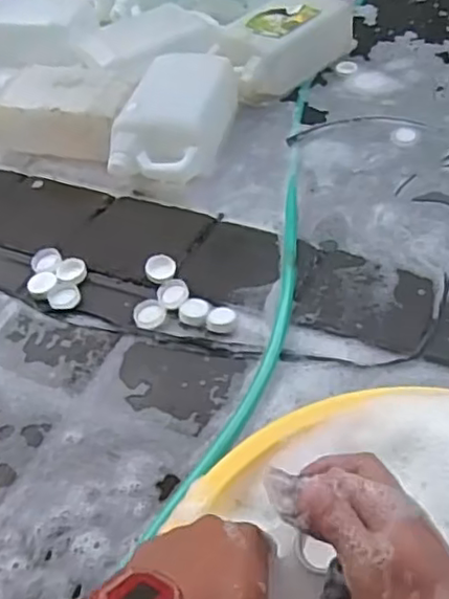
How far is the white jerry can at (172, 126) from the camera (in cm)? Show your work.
Edge pixels: (175, 53), (175, 184)
True size ≈ 25.7 cm
Size in pixels = 184 - 53 = 131 px
Focal length ≈ 650 px
Depth = focal length * true size / size in pixels = 650 * 25.7 / 131 = 127.5 cm
